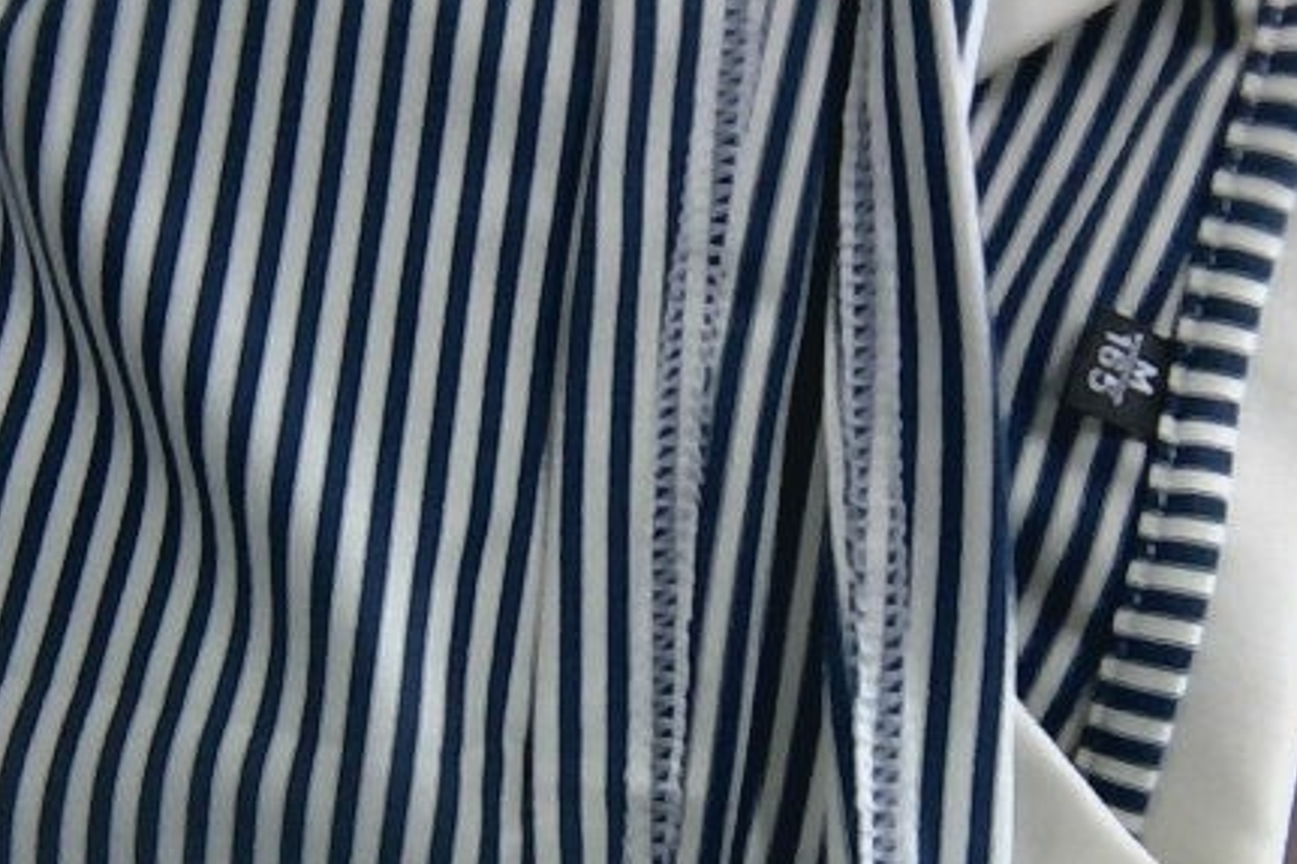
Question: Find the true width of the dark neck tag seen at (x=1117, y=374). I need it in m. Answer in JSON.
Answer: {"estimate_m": 0.014}

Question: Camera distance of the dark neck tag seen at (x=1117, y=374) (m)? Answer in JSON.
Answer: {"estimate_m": 0.187}

